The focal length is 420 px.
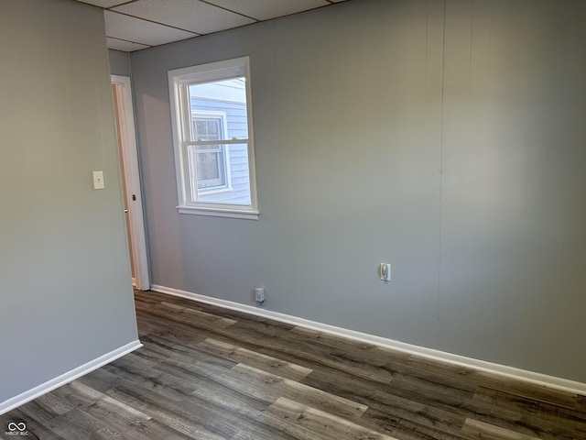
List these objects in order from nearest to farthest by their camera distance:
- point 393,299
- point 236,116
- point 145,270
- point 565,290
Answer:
point 565,290 → point 393,299 → point 236,116 → point 145,270

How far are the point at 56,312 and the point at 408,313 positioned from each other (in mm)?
2343

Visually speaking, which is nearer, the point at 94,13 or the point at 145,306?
the point at 94,13

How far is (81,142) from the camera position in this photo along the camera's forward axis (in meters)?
2.75

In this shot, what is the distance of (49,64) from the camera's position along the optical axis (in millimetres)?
2561

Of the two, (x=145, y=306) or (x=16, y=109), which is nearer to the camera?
(x=16, y=109)

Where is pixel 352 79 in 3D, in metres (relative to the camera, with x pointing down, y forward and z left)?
(-0.97, 2.89, -0.41)

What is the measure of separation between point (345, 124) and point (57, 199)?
1962 mm

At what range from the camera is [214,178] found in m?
3.91

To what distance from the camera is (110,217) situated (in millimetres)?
2961

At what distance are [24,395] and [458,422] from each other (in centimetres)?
252

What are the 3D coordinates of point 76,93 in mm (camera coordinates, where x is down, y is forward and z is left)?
(-816, 2707, 1394)

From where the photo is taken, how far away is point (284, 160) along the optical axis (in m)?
3.32

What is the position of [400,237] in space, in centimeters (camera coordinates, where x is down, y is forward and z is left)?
(12, 289, -74)

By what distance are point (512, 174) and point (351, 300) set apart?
1418mm

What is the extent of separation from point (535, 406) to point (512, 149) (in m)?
1.44

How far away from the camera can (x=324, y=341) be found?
3.20 m

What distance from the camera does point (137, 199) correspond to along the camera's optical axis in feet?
14.0

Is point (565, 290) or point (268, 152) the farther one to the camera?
point (268, 152)

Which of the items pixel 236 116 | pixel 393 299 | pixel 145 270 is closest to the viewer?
pixel 393 299

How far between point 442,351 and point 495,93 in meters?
1.69

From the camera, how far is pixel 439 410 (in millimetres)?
2324

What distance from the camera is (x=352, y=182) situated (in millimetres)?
3010
